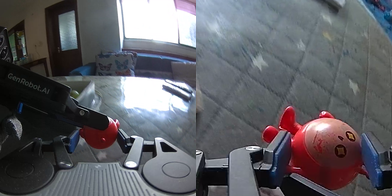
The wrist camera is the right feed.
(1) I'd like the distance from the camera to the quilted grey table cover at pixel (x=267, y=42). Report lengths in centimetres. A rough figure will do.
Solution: 36
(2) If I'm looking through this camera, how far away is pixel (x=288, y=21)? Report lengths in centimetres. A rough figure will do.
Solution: 41
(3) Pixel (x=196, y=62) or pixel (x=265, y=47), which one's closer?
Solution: pixel (x=196, y=62)
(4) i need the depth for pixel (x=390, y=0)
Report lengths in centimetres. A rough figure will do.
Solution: 176
